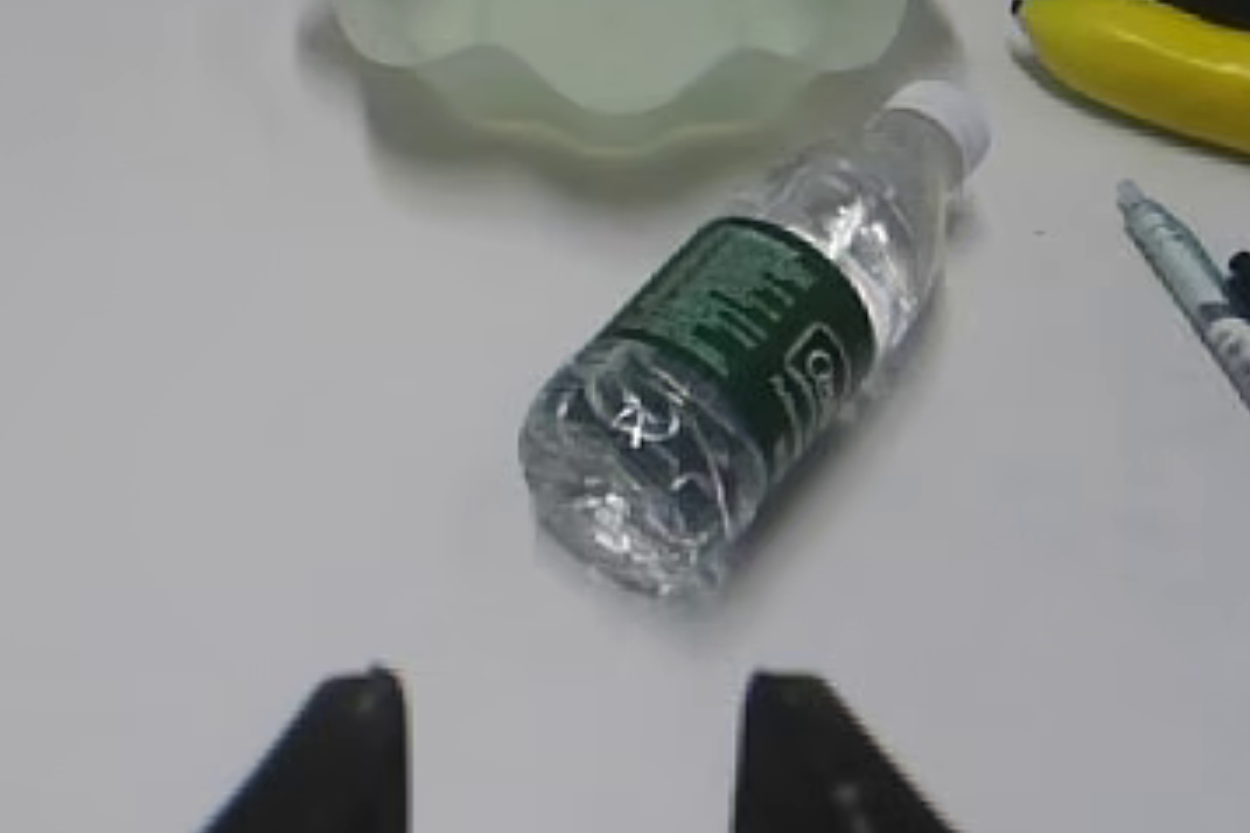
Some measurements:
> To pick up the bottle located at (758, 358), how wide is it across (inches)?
2.5 inches
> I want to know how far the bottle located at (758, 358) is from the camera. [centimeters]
41.2 centimeters
